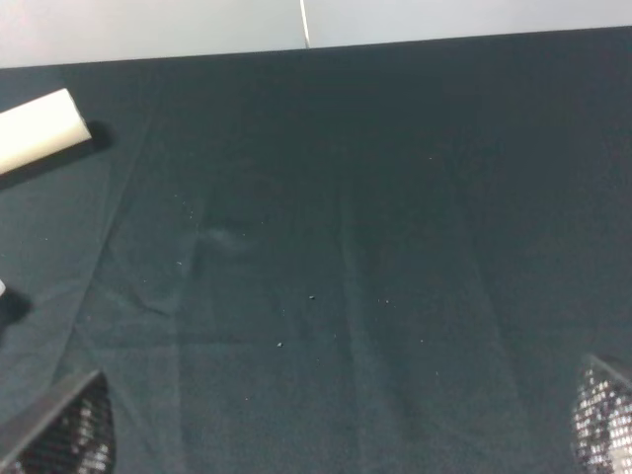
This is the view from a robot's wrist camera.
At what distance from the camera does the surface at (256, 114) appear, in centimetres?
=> It's roughly 59.9cm from the lens.
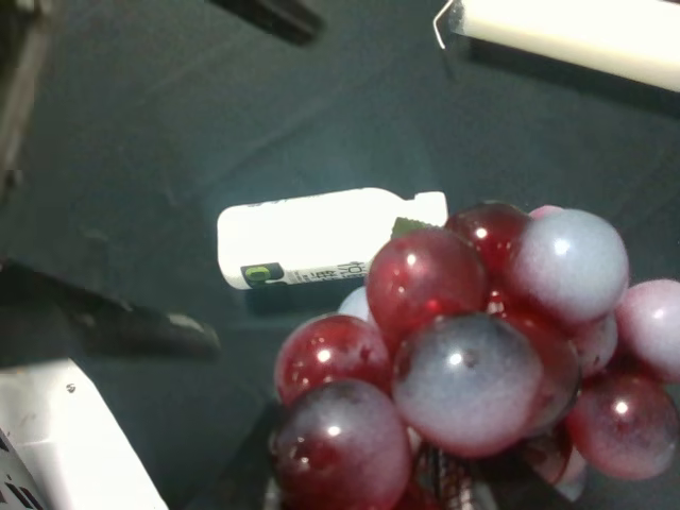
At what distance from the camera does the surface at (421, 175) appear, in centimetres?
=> It's roughly 45.2cm from the lens.
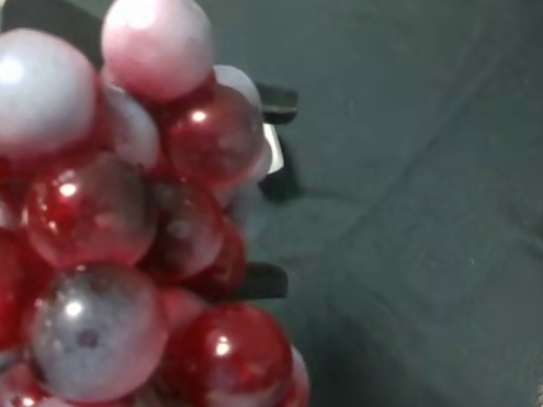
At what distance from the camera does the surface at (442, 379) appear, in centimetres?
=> It's roughly 41.0cm from the lens.
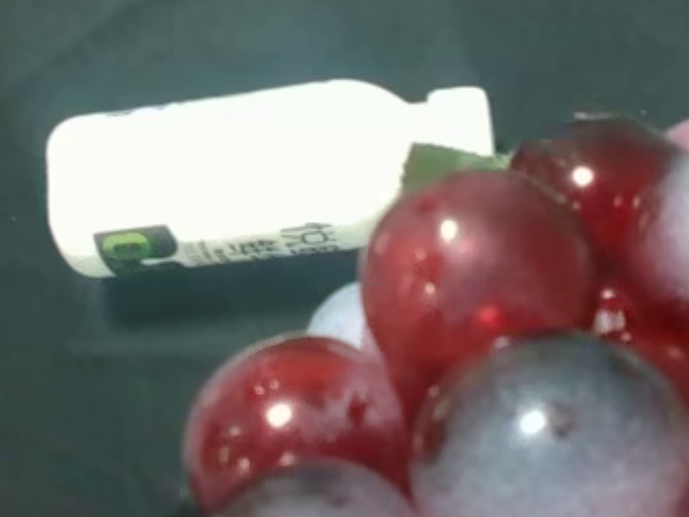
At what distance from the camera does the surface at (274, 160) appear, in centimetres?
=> It's roughly 38.6cm from the lens.
